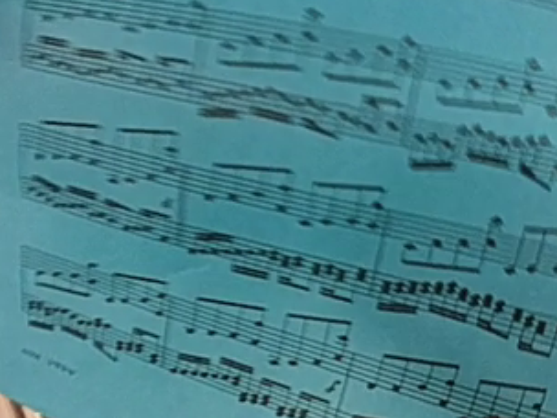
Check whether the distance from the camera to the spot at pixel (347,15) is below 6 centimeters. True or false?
false

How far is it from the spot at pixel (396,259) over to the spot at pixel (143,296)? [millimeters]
Best guess: 72 millimeters.

